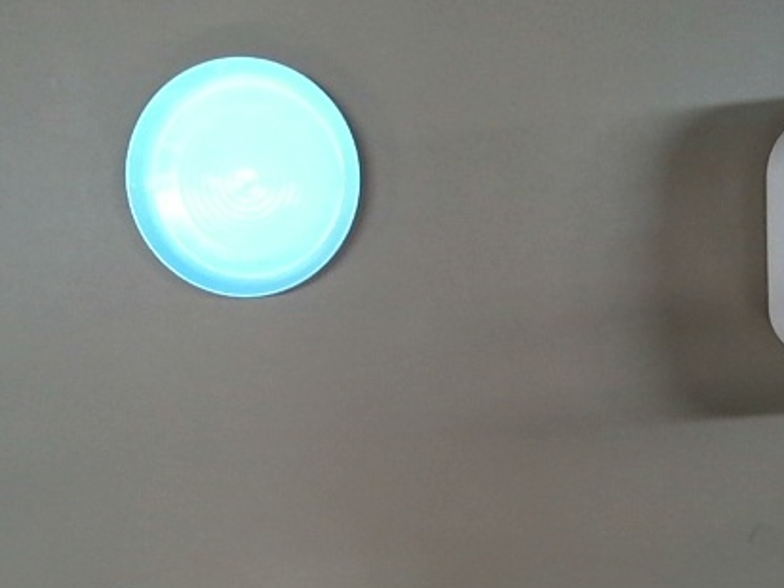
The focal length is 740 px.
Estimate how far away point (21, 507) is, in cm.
64.4
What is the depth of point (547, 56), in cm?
58.3
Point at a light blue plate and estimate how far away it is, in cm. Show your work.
Pixel: (240, 158)
Edge pixels: (243, 58), (243, 295)
Apparent size = 295 − 58 = 237 px
Real size ≈ 18.5 cm
Distance = focal length × real size ÷ apparent size = 740 × 18.5 ÷ 237 = 57.8 cm
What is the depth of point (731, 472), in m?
0.638
